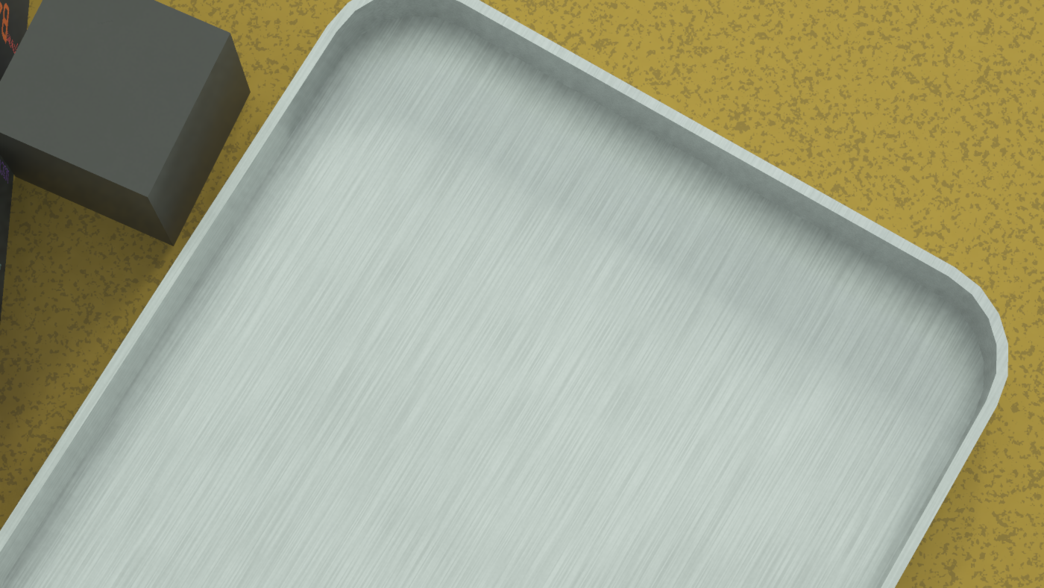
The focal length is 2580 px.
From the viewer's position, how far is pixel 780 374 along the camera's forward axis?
65.2 centimetres

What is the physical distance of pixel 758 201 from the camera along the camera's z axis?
2.174ft

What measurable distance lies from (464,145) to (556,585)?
11.6 cm

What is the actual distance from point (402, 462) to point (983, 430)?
0.472ft

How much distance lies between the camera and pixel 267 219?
662 millimetres

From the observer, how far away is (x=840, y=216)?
64.2cm

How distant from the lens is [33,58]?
62.8 centimetres

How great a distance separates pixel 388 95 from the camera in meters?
0.670

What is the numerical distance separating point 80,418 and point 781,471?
0.174 metres

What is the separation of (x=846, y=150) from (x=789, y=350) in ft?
0.185

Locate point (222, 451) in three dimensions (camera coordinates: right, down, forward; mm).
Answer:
(-75, 39, 648)

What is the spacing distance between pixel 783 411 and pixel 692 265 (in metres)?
0.044

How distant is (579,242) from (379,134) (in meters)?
0.059

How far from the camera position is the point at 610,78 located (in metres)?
0.651

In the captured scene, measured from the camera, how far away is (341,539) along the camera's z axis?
642mm

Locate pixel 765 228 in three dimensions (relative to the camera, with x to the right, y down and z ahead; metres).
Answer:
(0.062, -0.017, 0.661)

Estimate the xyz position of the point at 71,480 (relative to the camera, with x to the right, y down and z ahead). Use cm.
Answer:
(-11.3, 4.7, 64.6)

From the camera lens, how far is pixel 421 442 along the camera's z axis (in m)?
0.648
